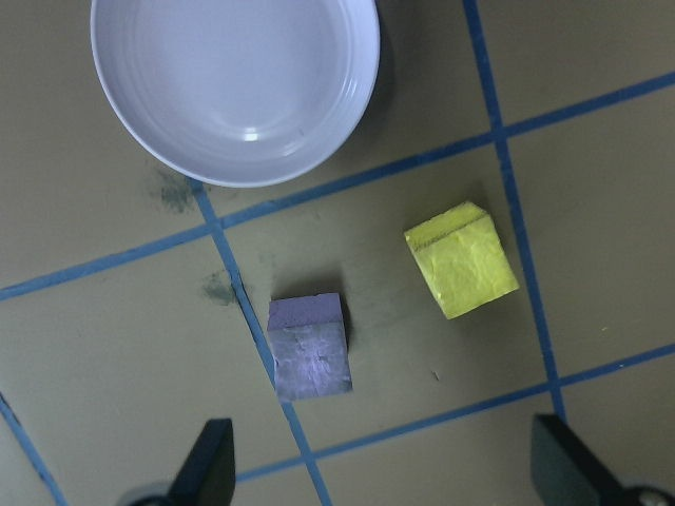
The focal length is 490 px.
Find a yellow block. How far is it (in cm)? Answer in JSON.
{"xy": [456, 247], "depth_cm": 35.1}
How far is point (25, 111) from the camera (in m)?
0.370
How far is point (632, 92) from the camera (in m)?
0.383
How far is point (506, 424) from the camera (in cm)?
46.3
